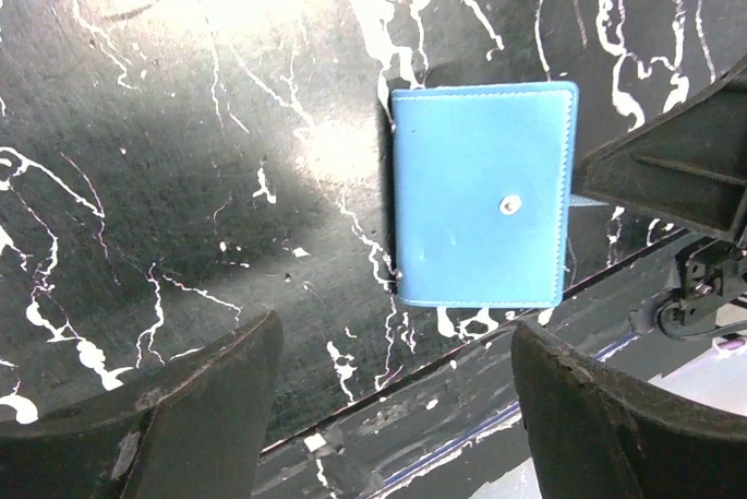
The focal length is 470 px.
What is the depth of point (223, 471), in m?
0.10
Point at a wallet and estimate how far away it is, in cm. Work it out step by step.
Location: (484, 137)
Endpoints: (484, 85), (484, 306)
Apparent size = 306 − 85 = 221 px
True size ≈ 10.4 cm
Distance from the camera = focal length × true size / apparent size = 470 × 10.4 / 221 = 22.1 cm
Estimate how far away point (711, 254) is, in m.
0.36
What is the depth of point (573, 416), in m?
0.10
